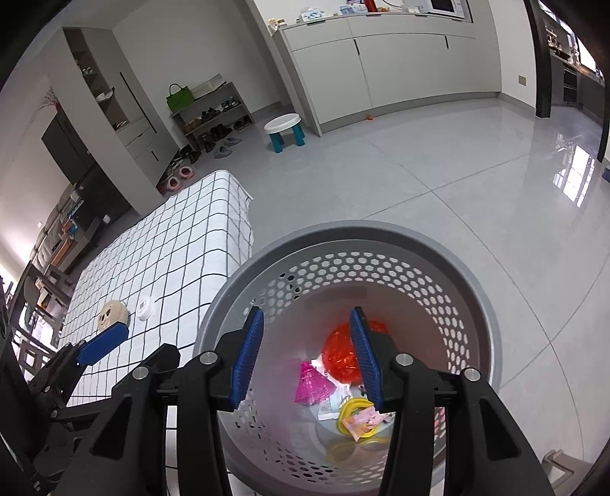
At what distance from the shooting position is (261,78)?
7.080ft

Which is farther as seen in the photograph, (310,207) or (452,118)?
(452,118)

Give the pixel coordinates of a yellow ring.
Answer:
[353,410]

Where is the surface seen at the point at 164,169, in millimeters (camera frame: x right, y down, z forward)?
(-1498, -963, 2008)

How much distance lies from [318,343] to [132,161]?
2136mm

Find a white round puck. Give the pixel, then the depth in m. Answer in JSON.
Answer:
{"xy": [146, 307], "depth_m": 0.281}

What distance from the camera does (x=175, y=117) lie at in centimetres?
209.3

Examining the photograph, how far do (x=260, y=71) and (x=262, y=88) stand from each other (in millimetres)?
238

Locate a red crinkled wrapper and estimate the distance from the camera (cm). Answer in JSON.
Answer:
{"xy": [341, 359], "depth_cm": 32.1}

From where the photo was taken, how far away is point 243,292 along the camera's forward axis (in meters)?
0.24

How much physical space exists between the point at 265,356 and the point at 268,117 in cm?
271.9

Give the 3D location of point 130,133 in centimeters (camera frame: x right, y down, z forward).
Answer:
(-162.5, -117.0, 146.4)

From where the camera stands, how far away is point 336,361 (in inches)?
13.06

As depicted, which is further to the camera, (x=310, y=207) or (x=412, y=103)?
(x=412, y=103)

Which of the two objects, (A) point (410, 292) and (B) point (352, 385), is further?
(B) point (352, 385)

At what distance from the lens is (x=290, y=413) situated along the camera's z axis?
28.9 centimetres

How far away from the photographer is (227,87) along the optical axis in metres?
2.06

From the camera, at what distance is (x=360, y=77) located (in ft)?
3.83

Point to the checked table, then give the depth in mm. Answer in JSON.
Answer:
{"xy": [183, 237], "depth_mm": 377}

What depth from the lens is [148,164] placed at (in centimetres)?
172.0

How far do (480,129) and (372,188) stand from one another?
1.01 meters

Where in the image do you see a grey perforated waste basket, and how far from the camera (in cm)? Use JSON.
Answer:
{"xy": [343, 229], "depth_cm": 23.5}
